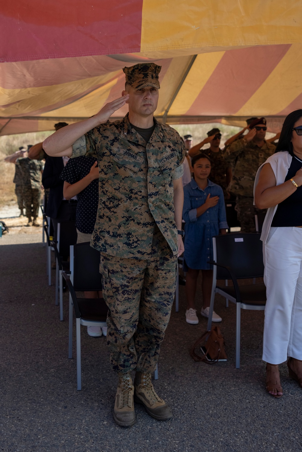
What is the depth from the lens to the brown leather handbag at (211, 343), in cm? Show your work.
Opposite edges: (213, 326), (213, 364)
True size across the line of sight ≈ 29.8 cm
Size in pixels = 364 - 326 = 38 px
Focal length ≈ 400 px
Depth = focal length * true size / size in pixels = 400 * 29.8 / 38 = 313.7 cm
